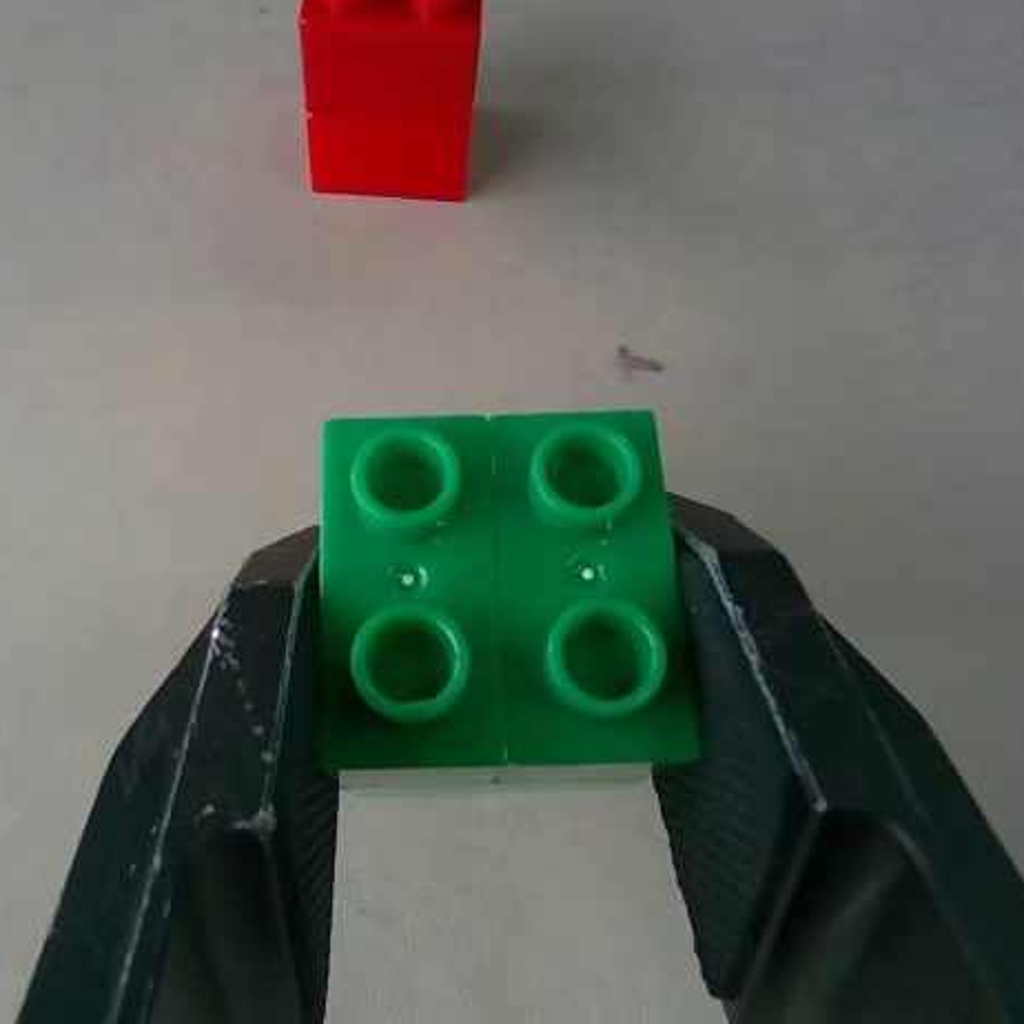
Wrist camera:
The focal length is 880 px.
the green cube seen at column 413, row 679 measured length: 0.032 m
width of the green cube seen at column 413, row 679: 0.016 m
